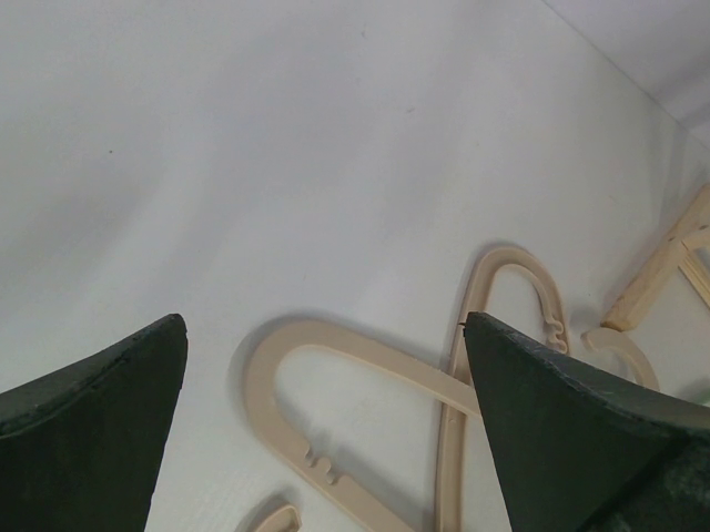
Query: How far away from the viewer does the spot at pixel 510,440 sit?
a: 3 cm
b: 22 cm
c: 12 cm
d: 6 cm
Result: c
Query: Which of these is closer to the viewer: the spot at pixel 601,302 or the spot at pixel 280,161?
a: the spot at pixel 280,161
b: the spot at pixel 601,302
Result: a
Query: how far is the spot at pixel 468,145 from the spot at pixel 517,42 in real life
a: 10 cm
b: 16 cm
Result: b
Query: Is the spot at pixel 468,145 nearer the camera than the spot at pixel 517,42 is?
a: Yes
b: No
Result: a
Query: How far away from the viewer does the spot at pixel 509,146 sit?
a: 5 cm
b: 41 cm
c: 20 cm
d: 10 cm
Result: b
